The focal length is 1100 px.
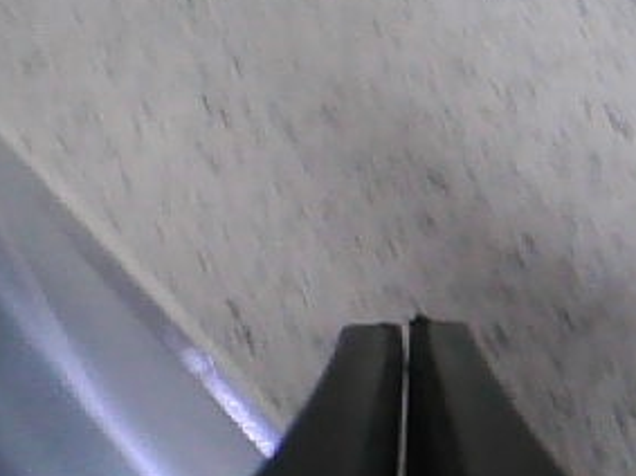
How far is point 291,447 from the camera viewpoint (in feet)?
0.291

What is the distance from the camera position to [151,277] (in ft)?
0.880

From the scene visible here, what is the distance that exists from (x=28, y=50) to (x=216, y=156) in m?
0.059

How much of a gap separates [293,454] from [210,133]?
20.3cm

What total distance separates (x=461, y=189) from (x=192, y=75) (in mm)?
77

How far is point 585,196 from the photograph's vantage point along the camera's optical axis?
0.278 meters

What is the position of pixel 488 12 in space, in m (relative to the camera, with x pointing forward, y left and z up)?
(0.301, -0.047, 0.063)

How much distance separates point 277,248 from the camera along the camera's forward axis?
271 mm

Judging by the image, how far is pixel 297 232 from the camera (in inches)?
10.74

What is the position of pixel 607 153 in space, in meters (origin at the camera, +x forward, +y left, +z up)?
(0.283, -0.075, 0.022)

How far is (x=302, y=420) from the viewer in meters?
0.093

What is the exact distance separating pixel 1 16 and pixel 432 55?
0.115 m

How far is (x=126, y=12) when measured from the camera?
299 mm

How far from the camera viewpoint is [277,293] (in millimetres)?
266

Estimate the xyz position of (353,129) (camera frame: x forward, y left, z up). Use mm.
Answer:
(285, -9, 28)

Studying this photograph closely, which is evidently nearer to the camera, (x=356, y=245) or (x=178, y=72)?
(x=356, y=245)

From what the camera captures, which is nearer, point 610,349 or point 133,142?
point 610,349

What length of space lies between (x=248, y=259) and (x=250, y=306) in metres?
0.012

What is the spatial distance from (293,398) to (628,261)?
0.290 feet

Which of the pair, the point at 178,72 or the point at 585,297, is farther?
the point at 178,72

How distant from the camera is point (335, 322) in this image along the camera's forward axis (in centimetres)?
26.3
